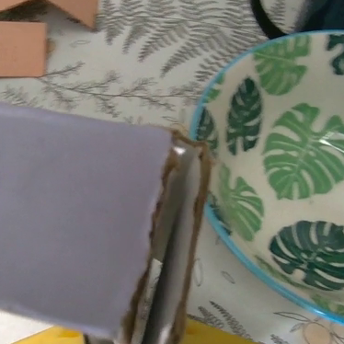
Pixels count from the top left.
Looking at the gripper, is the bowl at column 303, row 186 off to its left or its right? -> right
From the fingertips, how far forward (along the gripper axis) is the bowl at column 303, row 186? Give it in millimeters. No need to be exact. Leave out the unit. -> 85
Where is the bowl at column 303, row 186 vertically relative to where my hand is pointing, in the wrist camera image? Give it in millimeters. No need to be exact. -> 4 up
